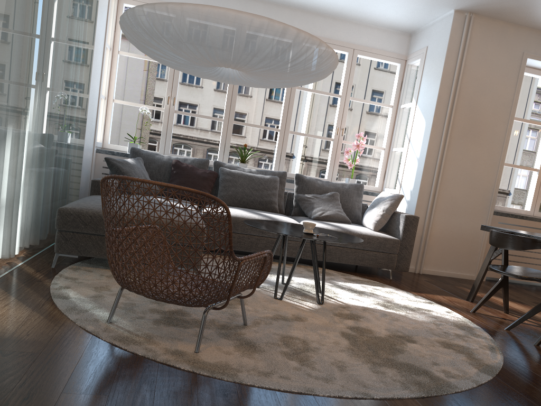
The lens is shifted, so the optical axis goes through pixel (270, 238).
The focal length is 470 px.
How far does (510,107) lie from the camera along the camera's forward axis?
5.12m

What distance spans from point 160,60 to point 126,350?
2091 mm

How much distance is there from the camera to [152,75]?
58.2m

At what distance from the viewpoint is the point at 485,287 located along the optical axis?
16.3 feet

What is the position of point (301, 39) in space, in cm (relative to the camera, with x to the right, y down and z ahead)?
(18, -112, 265)

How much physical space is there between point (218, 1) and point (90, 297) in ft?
13.5

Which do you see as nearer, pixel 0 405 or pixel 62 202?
pixel 0 405

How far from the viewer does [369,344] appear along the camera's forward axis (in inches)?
98.8

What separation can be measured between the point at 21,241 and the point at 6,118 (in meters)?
0.85

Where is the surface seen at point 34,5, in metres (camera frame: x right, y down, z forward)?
(-1.35, -1.33, 2.67)

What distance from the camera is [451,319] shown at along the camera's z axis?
3327 mm

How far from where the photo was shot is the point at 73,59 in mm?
3636

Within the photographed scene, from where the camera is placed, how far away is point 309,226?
3.11 meters

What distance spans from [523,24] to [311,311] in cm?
414

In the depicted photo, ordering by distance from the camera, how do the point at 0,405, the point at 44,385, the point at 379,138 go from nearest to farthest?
the point at 0,405 → the point at 44,385 → the point at 379,138

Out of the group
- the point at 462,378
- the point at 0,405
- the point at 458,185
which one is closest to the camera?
the point at 0,405

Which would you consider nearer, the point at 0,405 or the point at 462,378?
the point at 0,405

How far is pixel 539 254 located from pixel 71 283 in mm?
5098

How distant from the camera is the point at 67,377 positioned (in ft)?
5.43

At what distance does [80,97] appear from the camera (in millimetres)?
4010

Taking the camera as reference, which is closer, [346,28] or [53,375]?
[53,375]

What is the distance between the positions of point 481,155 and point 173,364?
4482 mm

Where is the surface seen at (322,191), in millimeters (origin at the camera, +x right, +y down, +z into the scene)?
(575, -514, 5162)
